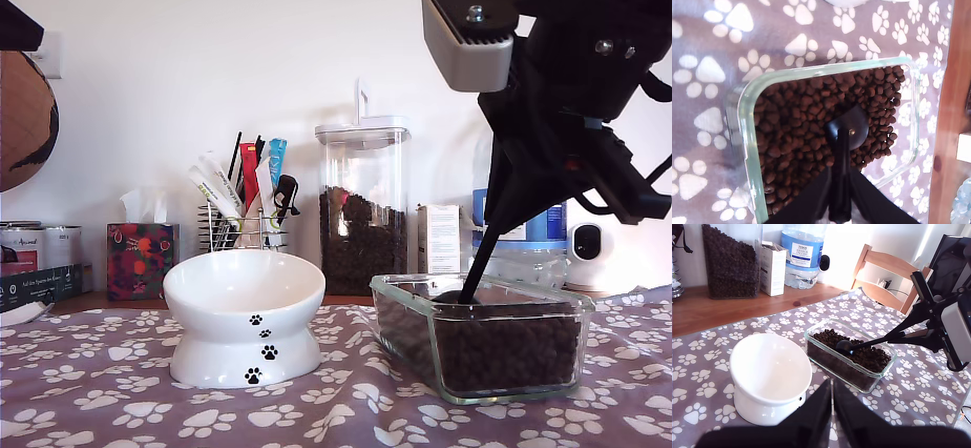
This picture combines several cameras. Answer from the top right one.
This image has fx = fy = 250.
What is the distance between the camera and the point at [915, 18]? Reply in plain English. The point at [915, 18] sits about 33.9 cm away.
What is the distance between the camera and the cat food located at [793, 131]? Reply in plain English. The cat food located at [793, 131] sits about 19.3 cm away.
What is the distance between the camera and the point at [765, 0]? Reply in plain English. The point at [765, 0] sits about 20.8 cm away.
What is the distance between the camera and the point at [958, 64]? Reply in plain English. The point at [958, 64] sits about 44.7 cm away.
What is the distance between the camera and the point at [954, 106]? Reply in plain English. The point at [954, 106] sits about 46.2 cm away.
What is the distance between the camera and the point at [911, 101]? Reply in plain English. The point at [911, 101] sits about 36.3 cm away.
Find the distance between the point at [811, 186] and the camera. Reply in plain English. The camera is 10.5 cm from the point at [811, 186].
